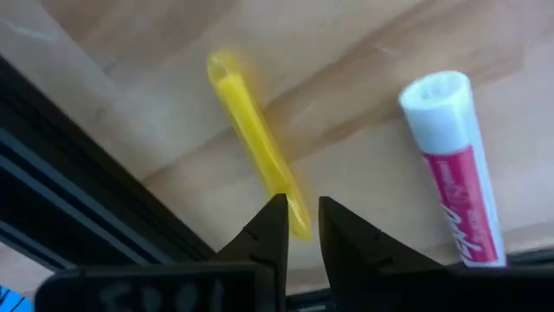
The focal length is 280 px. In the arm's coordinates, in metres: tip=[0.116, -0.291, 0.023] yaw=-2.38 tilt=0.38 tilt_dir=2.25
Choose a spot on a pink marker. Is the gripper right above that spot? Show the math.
Pink marker: at (437, 96)
Going straight down, the gripper lands at: (304, 175)
Gap right in the image ~ 0.036 m
Gap up in the image ~ 0.046 m
Image right, in the arm's axes = (cos(yaw), sin(yaw)) = (cos(-2.38), sin(-2.38)) = (-0.724, -0.690)
Image up, in the arm's axes = (-sin(yaw), cos(yaw)) = (0.690, -0.724)
Move = gap right * image right + gap up * image up = 0.036 * (-0.724, -0.690) + 0.046 * (0.690, -0.724) = (0.006, -0.058) m
Target = tip + move = (0.116, -0.291) + (0.006, -0.058) = (0.122, -0.349) m
Distance to move = sqrt(0.006**2 + (-0.058)**2) = 0.058 m
Lined up (within 0.02 m)? 0.058 >= 0.02, so no
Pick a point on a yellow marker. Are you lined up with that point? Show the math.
Yellow marker: at (223, 70)
Going straight down, the gripper lands at: (304, 175)
Gap right in the image ~ -0.029 m
Gap up in the image ~ 0.046 m
Image right, in the arm's axes = (cos(yaw), sin(yaw)) = (cos(-2.38), sin(-2.38)) = (-0.724, -0.690)
Image up, in the arm's axes = (-sin(yaw), cos(yaw)) = (0.690, -0.724)
Move = gap right * image right + gap up * image up = -0.029 * (-0.724, -0.690) + 0.046 * (0.690, -0.724) = (0.053, -0.013) m
Target = tip + move = (0.116, -0.291) + (0.053, -0.013) = (0.169, -0.304) m
Distance to move = sqrt(0.053**2 + (-0.013)**2) = 0.055 m
Lined up (within 0.02 m)? 0.055 >= 0.02, so no
